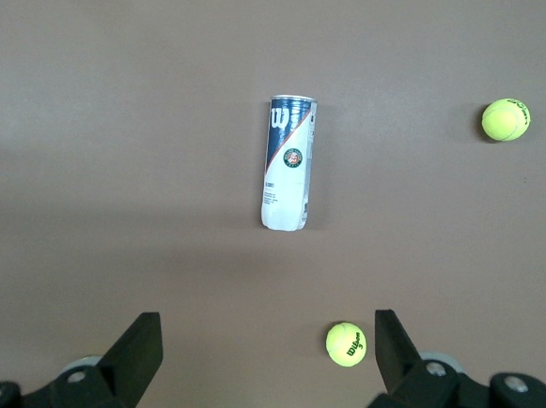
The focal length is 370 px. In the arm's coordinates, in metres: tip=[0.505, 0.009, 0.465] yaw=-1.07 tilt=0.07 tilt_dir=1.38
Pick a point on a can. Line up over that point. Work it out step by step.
Can: at (285, 204)
Going straight down, the gripper lands at: (298, 204)
Gap right in the image ≈ -0.020 m
Gap up in the image ≈ 0.002 m
Image right, in the arm's axes = (cos(yaw), sin(yaw)) = (cos(-1.07), sin(-1.07)) = (0.480, -0.877)
Image up, in the arm's axes = (-sin(yaw), cos(yaw)) = (0.877, 0.480)
Move = gap right · image right + gap up · image up = -0.020 · (0.480, -0.877) + 0.002 · (0.877, 0.480) = (-0.008, 0.018) m
New position = tip + move = (0.505, 0.009) + (-0.008, 0.018) = (0.497, 0.027) m
Length of the move = √((-0.008)² + 0.018²) = 0.01970 m
Lined up to begin with (within 0.02 m)? 0.01970 < 0.02, so yes
